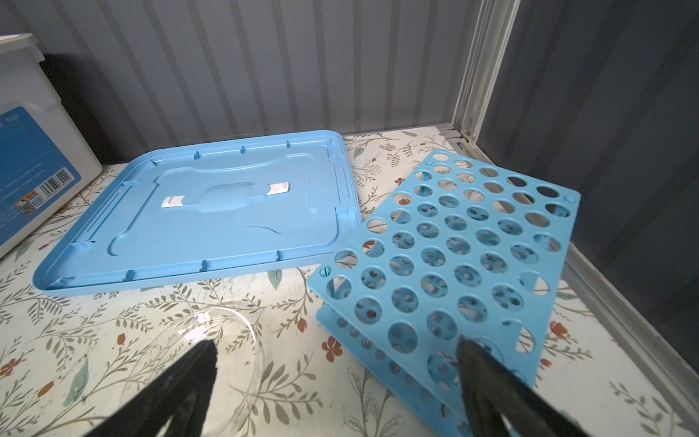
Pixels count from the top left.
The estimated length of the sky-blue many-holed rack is 21 centimeters.
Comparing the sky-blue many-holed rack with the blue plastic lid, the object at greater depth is the blue plastic lid.
